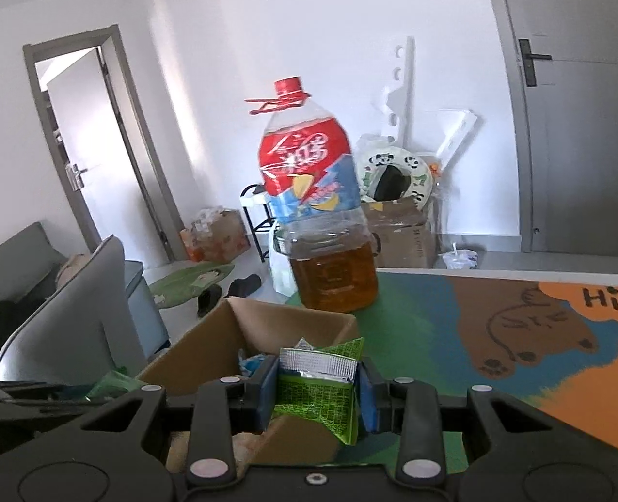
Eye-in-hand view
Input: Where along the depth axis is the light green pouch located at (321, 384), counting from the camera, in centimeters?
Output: Roughly 12 centimeters.
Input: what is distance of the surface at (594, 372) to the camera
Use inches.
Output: Somewhere near 10 inches.
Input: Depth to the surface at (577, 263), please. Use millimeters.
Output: Estimated at 1519 millimeters.
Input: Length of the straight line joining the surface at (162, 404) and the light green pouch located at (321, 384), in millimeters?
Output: Best guess: 61 millimeters.
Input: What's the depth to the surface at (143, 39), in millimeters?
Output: Around 2232 millimeters.
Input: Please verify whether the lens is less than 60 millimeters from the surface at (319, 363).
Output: no
